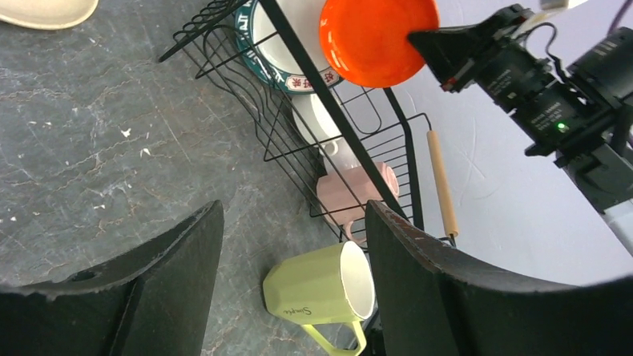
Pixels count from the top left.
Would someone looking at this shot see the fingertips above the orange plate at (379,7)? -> no
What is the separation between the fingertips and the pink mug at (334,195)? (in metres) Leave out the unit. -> 0.390
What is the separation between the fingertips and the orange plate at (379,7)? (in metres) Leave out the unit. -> 0.373
